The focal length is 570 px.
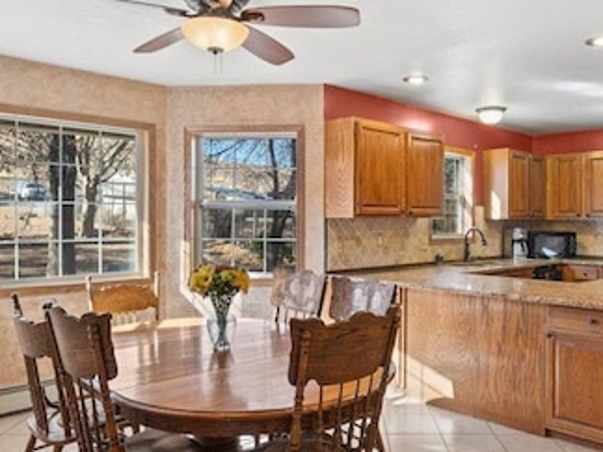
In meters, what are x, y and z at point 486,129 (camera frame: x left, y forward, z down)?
(-2.10, 6.25, -1.09)

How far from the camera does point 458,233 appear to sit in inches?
236

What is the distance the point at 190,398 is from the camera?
1.99 m

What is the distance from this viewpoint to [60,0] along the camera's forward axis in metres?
3.02

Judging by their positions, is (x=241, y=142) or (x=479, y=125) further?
(x=479, y=125)

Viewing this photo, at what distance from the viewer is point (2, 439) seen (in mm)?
3659

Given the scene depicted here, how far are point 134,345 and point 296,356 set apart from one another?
4.21ft

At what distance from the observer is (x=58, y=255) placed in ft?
14.4

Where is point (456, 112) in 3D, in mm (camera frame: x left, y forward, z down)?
(-1598, 5685, -1160)

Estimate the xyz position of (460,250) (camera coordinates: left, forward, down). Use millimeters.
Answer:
(-1722, 5973, 261)

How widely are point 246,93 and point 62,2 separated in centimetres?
179

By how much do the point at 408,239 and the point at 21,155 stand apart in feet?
10.7

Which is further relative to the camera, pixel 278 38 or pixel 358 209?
pixel 358 209

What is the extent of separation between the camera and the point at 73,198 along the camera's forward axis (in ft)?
14.6

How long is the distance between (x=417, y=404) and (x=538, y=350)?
1.06 m

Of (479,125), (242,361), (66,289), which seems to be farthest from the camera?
(479,125)

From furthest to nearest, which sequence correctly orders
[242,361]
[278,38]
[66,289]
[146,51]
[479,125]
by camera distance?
[479,125]
[66,289]
[278,38]
[146,51]
[242,361]

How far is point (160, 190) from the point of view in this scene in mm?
4710

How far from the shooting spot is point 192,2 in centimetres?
253

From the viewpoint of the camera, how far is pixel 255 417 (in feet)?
6.07

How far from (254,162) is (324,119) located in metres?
0.69

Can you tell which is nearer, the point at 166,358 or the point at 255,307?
the point at 166,358

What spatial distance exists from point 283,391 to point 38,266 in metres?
2.92
